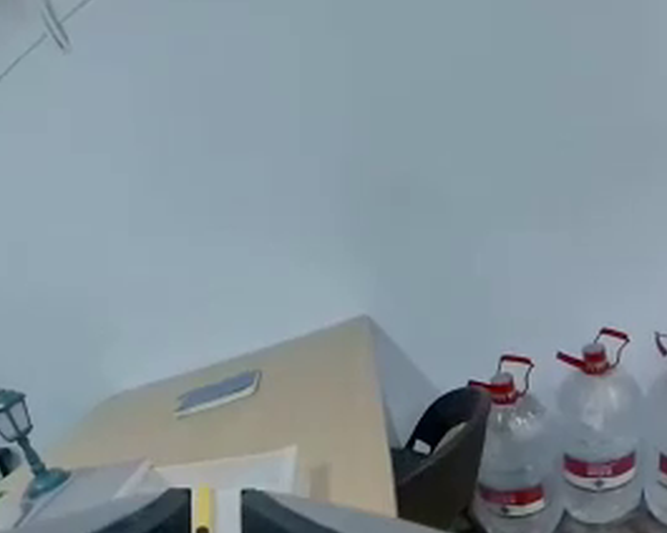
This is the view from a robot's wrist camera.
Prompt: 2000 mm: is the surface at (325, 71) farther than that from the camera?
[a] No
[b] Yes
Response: [a]

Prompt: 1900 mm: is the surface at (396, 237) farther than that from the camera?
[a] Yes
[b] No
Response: [b]

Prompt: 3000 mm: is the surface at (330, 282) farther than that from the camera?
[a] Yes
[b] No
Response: [b]

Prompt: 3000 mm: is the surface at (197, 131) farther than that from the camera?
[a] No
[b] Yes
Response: [a]

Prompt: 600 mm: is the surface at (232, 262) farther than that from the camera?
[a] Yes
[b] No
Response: [a]

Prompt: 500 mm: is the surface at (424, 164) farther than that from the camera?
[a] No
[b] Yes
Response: [b]

